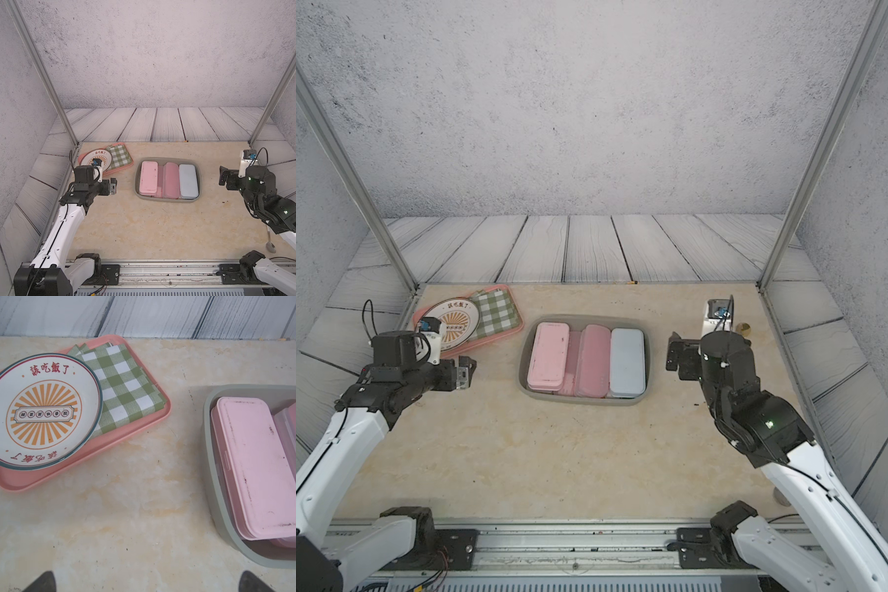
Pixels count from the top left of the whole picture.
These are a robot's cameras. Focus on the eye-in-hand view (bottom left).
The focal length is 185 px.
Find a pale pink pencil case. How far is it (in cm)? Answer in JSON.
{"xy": [260, 468], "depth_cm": 25.4}
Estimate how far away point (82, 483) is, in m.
0.281
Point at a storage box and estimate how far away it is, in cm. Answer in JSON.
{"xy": [211, 468], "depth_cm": 24.0}
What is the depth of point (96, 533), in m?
0.258
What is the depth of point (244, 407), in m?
0.288
